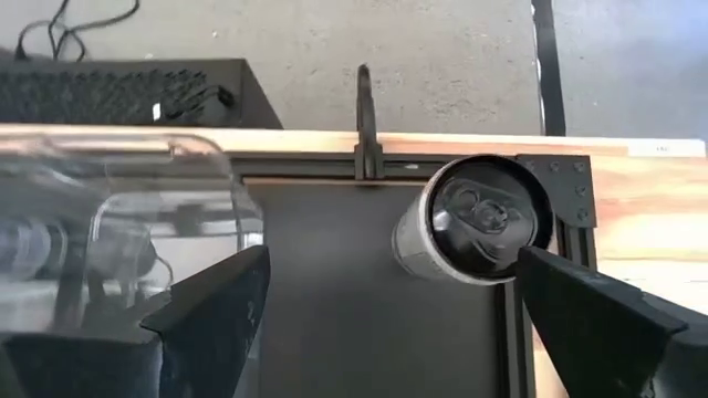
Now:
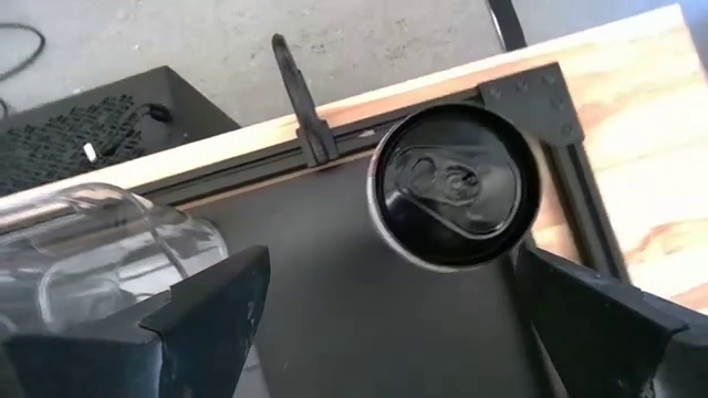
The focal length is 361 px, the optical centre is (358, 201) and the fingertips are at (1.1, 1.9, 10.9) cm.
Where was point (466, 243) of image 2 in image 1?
[485, 263]
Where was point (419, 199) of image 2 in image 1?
[460, 218]
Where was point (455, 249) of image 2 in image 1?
[475, 264]
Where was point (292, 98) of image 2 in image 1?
[361, 119]
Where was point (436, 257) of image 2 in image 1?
[461, 267]
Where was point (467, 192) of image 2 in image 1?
[495, 225]
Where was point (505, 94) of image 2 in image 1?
[537, 169]
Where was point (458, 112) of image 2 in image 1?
[503, 165]
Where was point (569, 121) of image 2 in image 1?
[586, 207]
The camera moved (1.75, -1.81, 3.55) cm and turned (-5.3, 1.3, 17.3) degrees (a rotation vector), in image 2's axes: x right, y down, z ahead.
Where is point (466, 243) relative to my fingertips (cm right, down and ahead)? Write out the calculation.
In image 1: (485, 263)
Lens distortion: small
Without the rotation = (485, 263) rotated by (5.3, -1.3, -17.3) degrees = (483, 191)
Parallax in y = 191 - 243 = -52 px
Pixels from centre = 191 - 201 = -10 px
Depth = (focal length × move down - pixels from centre × move ahead) / parallax = (361 × (-1.81) - (-10) × 3.55) / (-52) = (-653.41 - (-35.5)) / (-52) = -617.91 / (-52) = 11.9 cm
Right of the camera = (x - centre x) × depth / focal length = (466 - 358) × 11.9 / 361 = 3.6 cm
Down from the camera = (y - centre y) × depth / focal length = (243 - 201) × 11.9 / 361 = 1.4 cm
Offset = (right, down, depth) - fingertips = (3.6, 1.4, 11.9) - (1.1, 1.9, 10.9) = (2.5, -0.5, 1.0) cm
Between the fingers? maybe
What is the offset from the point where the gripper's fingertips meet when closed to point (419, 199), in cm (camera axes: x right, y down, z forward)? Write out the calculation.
In image 1: (460, 218)
Lens distortion: small
Without the rotation = (460, 218) rotated by (5.3, -1.3, -17.3) degrees = (447, 155)
Parallax in y = 155 - 199 = -44 px
Pixels from centre = 155 - 201 = -46 px
Depth = (focal length × move down - pixels from centre × move ahead) / parallax = (361 × (-1.81) - (-46) × 3.55) / (-44) = (-653.41 - (-163.3)) / (-44) = -490.11 / (-44) = 11.1 cm
Right of the camera = (x - centre x) × depth / focal length = (419 - 358) × 11.1 / 361 = 1.9 cm
Down from the camera = (y - centre y) × depth / focal length = (199 - 201) × 11.1 / 361 = -0.1 cm
Offset = (right, down, depth) - fingertips = (1.9, -0.1, 11.1) - (1.1, 1.9, 10.9) = (0.8, -2.0, 0.2) cm
Between the fingers? maybe
